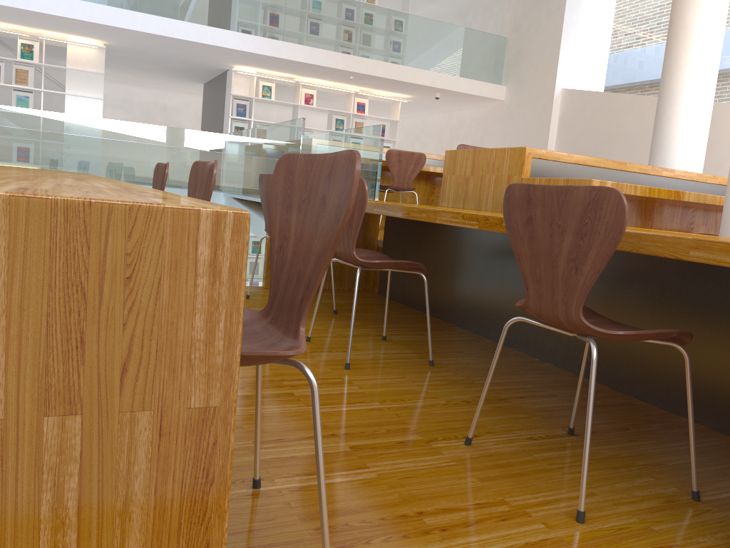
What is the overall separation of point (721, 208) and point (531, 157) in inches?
49.1

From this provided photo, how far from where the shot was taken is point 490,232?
3.08 m

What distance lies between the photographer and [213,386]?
49cm

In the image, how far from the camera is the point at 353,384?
2.11 m

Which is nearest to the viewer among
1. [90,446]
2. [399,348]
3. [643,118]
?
[90,446]

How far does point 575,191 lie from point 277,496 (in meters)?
0.89

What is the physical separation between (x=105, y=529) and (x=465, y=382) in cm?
190

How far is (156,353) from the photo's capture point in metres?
0.46

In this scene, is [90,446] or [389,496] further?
[389,496]

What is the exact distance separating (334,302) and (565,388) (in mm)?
1365

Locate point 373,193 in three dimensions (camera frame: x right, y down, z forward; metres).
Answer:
(0.06, -0.55, 4.29)

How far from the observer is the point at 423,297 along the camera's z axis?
3.61 metres

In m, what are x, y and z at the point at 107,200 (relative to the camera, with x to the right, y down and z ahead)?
(-0.18, -0.05, 0.44)

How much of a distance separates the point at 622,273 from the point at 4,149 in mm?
2960

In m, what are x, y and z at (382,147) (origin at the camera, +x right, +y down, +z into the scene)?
(0.12, -0.86, 4.28)

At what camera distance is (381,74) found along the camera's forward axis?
9058 mm

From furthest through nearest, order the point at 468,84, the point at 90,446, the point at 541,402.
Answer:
the point at 468,84, the point at 541,402, the point at 90,446

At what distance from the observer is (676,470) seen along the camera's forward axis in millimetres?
1639

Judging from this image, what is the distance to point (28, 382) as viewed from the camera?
43 centimetres

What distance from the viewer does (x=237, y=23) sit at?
820cm

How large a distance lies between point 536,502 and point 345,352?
125 cm

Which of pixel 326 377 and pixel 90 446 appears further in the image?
pixel 326 377

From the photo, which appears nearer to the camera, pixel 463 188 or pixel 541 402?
pixel 541 402
